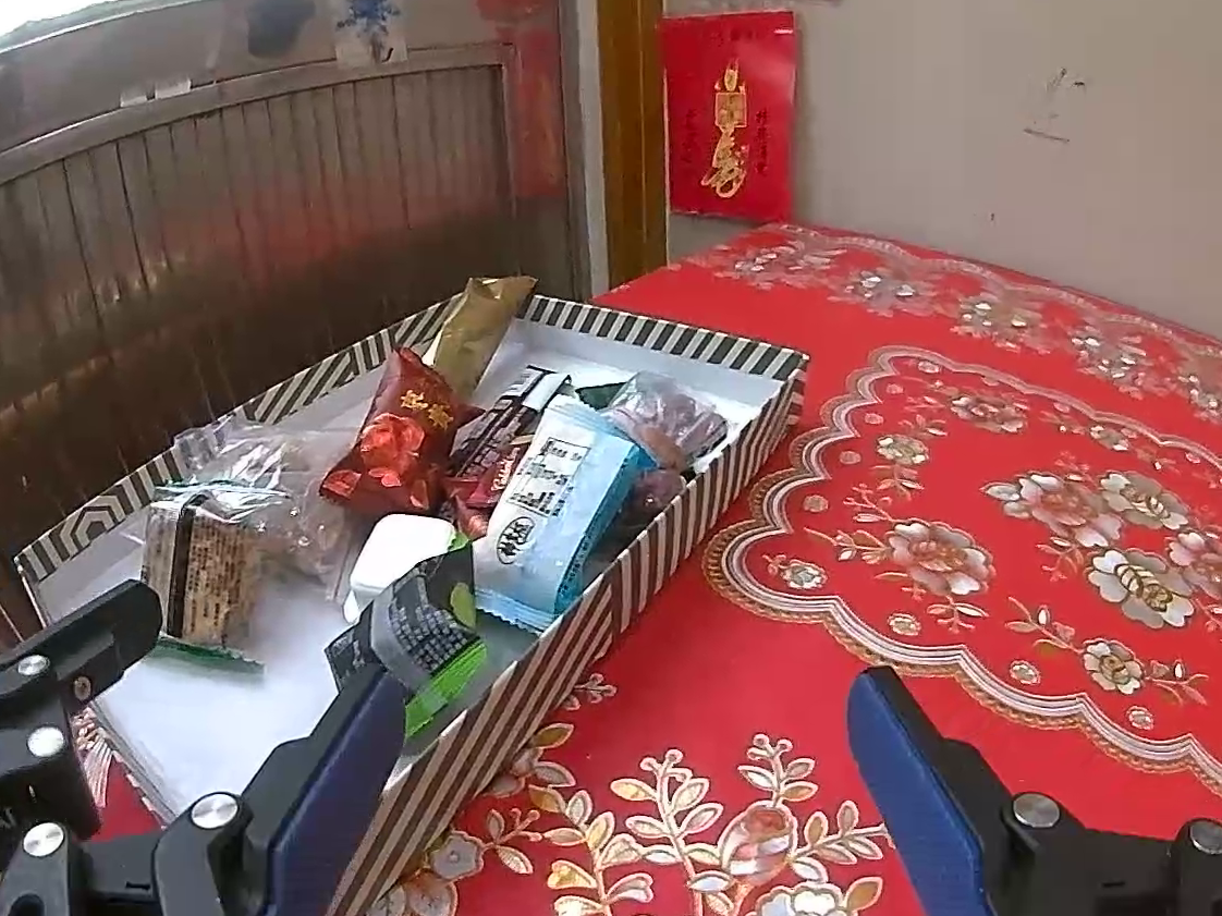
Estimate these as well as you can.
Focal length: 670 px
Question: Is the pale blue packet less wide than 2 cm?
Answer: no

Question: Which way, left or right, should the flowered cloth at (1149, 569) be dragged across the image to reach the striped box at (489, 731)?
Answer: left

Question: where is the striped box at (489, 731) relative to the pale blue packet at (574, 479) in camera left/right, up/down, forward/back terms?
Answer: left by 1.9 cm, down by 6.8 cm and back by 5.5 cm

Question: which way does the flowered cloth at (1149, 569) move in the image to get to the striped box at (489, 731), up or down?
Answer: down

